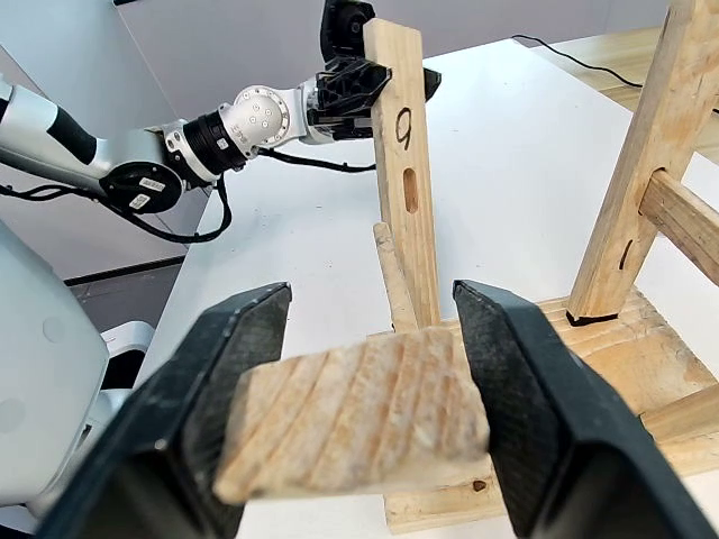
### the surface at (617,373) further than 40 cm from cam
no

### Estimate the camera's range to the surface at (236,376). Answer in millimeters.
approximately 68 mm

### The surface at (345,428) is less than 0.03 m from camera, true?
no

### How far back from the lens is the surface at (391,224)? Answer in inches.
approximately 9.6 in

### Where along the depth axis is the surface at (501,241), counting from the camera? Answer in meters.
approximately 0.394 m

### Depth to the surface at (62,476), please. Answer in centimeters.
approximately 27.6 cm

